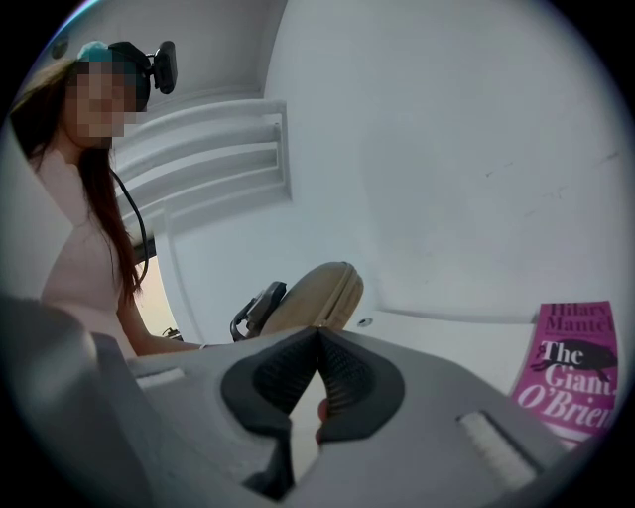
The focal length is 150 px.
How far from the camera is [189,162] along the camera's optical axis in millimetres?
780

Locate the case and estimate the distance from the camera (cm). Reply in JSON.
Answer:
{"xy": [317, 294], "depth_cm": 14.9}

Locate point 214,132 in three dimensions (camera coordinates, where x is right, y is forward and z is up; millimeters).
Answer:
(-664, 702, 778)

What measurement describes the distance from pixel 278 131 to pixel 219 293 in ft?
3.937

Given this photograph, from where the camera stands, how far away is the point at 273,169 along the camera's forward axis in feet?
3.846

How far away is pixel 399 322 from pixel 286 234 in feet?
2.956

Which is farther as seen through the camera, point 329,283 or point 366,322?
point 366,322

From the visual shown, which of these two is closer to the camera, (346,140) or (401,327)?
(401,327)

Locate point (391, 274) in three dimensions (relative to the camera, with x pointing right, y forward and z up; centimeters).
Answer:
(27.4, 52.0, -8.1)

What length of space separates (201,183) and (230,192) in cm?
26.4

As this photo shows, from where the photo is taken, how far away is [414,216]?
37.6 cm

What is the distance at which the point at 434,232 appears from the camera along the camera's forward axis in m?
0.338

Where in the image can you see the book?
[573, 369]

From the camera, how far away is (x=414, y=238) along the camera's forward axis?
0.397 metres

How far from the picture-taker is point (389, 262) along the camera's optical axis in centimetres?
51.3

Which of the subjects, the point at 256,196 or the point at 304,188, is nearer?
the point at 304,188

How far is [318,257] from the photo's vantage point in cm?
103.8

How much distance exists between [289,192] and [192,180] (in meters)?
0.784

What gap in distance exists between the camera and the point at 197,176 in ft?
2.961
